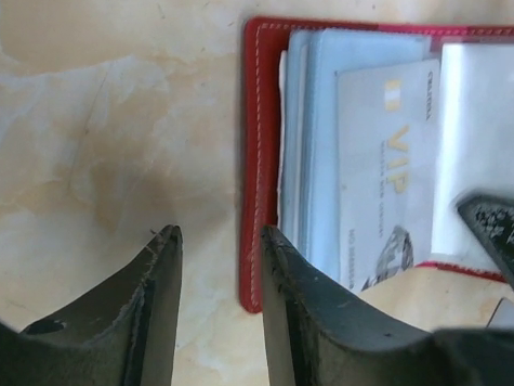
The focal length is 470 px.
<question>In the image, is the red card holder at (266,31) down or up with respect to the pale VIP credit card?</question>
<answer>Up</answer>
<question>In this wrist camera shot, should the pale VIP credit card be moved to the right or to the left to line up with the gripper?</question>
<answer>Left</answer>
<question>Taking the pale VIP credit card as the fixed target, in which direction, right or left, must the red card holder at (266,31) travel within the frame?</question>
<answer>Right</answer>
